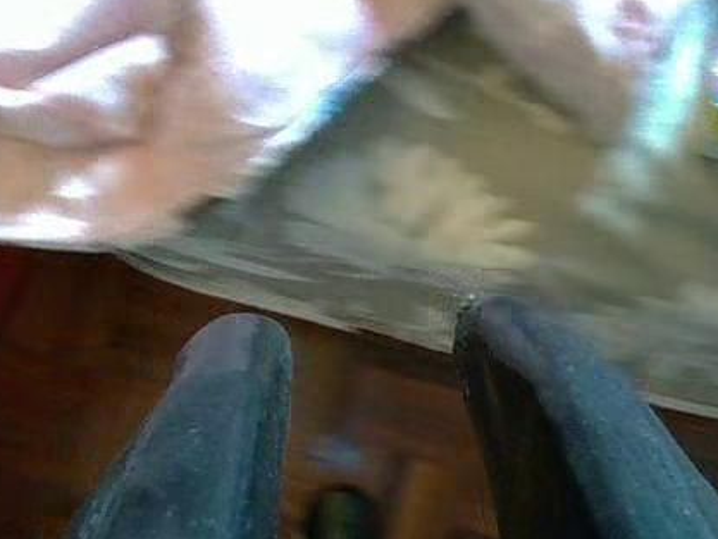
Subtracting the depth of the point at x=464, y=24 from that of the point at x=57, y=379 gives 0.611m.
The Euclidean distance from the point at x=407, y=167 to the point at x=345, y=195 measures 0.027m.
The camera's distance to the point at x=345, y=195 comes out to 0.267m.
